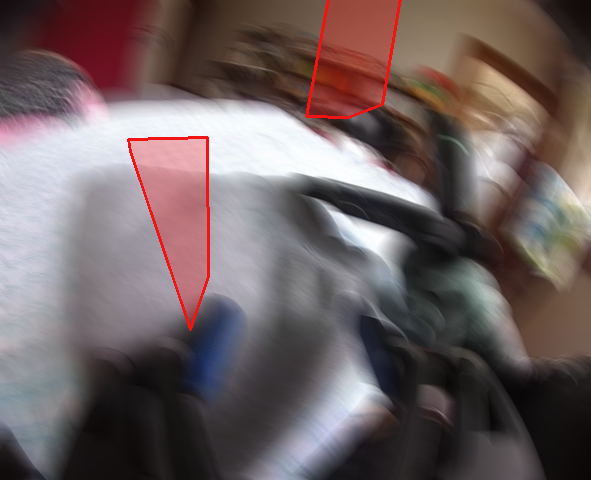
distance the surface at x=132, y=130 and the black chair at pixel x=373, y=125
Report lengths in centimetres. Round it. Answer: I get 119 cm.
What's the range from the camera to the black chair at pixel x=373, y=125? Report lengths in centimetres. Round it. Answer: I'd say 113 cm.
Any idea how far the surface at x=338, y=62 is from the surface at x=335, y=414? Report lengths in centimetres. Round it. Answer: Just about 261 cm.
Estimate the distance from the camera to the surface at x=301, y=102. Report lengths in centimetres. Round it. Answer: Around 231 cm.
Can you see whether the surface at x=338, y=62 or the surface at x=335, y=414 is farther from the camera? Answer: I'd go with the surface at x=338, y=62.
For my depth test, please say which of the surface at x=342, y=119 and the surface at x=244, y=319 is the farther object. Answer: The surface at x=342, y=119.
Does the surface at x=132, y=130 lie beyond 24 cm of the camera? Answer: yes
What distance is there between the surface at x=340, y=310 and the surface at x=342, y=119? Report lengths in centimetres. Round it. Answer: roughly 130 cm
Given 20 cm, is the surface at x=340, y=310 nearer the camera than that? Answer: yes
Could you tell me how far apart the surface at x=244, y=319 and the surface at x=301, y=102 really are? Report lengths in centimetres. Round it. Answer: Just about 277 cm.
